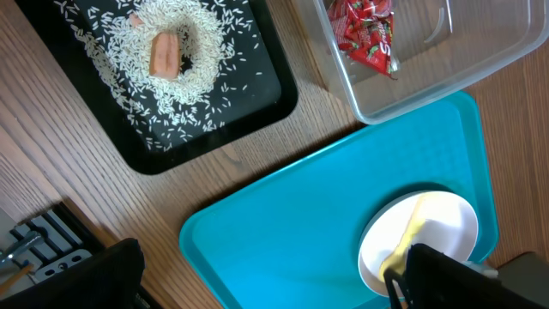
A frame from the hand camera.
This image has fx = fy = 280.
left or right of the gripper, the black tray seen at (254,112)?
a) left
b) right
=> a) left
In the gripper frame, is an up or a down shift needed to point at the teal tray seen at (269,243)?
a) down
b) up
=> a) down
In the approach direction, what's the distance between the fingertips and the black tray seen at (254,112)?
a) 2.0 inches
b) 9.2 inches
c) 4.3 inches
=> b) 9.2 inches
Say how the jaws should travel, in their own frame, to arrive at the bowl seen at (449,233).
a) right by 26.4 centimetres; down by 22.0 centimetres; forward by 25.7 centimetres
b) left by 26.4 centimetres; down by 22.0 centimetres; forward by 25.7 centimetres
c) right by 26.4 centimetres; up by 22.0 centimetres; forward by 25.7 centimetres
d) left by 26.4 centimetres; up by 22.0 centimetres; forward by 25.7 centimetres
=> a) right by 26.4 centimetres; down by 22.0 centimetres; forward by 25.7 centimetres
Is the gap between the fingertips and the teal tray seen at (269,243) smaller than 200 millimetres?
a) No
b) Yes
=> a) No
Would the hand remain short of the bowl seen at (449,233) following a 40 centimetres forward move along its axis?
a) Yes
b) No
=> b) No
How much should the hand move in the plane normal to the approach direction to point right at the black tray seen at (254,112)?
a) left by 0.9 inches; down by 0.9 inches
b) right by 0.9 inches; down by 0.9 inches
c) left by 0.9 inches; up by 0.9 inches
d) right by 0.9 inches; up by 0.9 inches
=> a) left by 0.9 inches; down by 0.9 inches
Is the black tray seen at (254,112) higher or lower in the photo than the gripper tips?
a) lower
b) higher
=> b) higher
